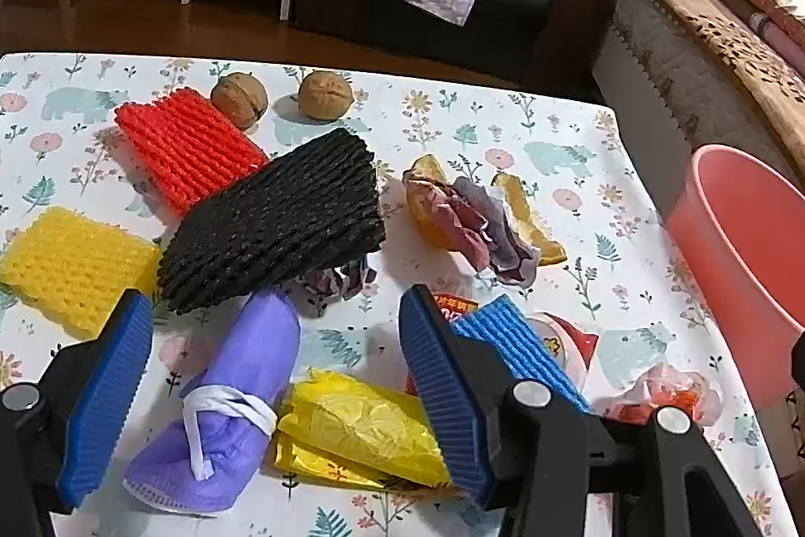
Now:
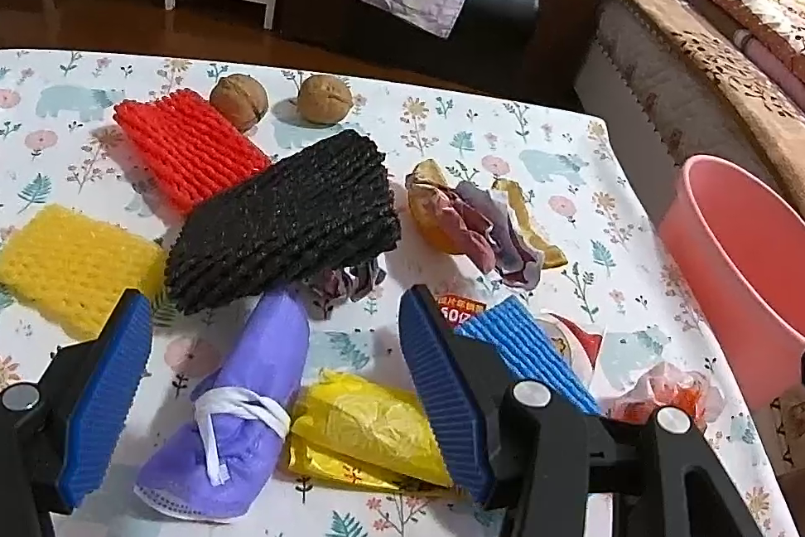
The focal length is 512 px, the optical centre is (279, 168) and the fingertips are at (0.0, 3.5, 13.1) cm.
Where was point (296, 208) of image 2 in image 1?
[283, 209]
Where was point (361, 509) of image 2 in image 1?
[346, 506]
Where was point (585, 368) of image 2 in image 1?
[579, 368]
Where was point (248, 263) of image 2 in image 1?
[234, 265]
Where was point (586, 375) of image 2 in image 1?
[580, 376]
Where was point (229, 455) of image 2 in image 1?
[213, 451]
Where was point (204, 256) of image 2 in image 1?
[194, 257]
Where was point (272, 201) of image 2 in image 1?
[262, 202]
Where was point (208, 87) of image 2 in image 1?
[209, 86]
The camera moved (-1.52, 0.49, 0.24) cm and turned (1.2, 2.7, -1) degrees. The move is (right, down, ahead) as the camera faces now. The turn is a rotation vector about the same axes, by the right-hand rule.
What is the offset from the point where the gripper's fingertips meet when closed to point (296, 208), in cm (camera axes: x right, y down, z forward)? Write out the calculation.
Match in image 1: (283, 209)
Lens distortion: small
With the camera's turn undone = (283, 209) rotated by (-1.2, -2.7, 1) degrees = (258, 220)
Shift in x = 258 - 296 = -38 px
Pixels from centre = 258 - 279 = -21 px
Depth = (focal length × move right - pixels from centre × move ahead) / shift = (512 × (-1.52) - (-21) × 0.24) / (-38) = (-778.24 - (-5.04)) / (-38) = -773.2 / (-38) = 20.3 cm
Right of the camera = (x - centre x) × depth / focal length = (296 - 279) × 20.3 / 512 = 0.7 cm
Down from the camera = (y - centre y) × depth / focal length = (208 - 168) × 20.3 / 512 = 1.6 cm
Offset = (right, down, depth) - fingertips = (0.7, 1.6, 20.3) - (0.0, 3.5, 13.1) = (0.7, -1.9, 7.2) cm
Would the fingertips close on that exact spot? no
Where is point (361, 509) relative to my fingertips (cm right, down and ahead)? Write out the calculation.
Match in image 1: (346, 506)
Lens distortion: too large to triangulate
Depth by eye ≈ 16.0 cm
Right of the camera ≈ 3.1 cm
Down from the camera ≈ 12.8 cm
Offset = (right, down, depth) - fingertips = (3.1, 12.8, 16.0) - (0.0, 3.5, 13.1) = (3.1, 9.3, 2.9) cm
Would the fingertips close on that exact spot? no
